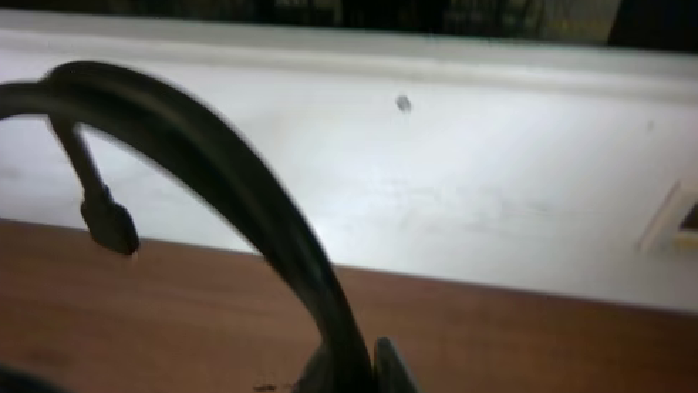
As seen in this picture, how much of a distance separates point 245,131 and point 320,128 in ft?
0.35

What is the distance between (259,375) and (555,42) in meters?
0.58

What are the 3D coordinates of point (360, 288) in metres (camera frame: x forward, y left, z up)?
(0.759, -0.019, -0.150)

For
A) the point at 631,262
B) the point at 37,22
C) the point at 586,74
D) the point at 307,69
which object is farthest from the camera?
the point at 631,262

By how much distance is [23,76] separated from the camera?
24.89 inches

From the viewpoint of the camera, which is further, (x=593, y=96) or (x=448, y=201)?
(x=448, y=201)

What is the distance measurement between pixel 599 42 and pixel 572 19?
42 millimetres

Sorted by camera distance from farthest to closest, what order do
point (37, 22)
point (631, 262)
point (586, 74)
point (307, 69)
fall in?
1. point (631, 262)
2. point (37, 22)
3. point (307, 69)
4. point (586, 74)

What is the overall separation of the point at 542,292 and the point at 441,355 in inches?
8.19

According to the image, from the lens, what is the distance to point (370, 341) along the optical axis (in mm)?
692

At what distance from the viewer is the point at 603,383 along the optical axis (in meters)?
0.64

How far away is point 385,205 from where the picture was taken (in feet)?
2.21

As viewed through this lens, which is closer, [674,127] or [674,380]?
[674,127]

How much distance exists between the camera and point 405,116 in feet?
1.83

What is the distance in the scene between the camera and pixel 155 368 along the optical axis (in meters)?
0.67

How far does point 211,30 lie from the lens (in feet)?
1.89

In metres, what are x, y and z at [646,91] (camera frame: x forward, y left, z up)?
(0.483, -0.320, 0.113)

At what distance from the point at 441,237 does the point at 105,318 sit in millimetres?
536

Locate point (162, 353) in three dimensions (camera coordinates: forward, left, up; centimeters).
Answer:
(68.3, 27.2, -23.0)

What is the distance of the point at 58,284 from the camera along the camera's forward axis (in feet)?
2.54

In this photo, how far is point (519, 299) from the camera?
0.74 meters

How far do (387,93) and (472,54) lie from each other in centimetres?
10.5

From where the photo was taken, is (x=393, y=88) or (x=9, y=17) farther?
(x=9, y=17)
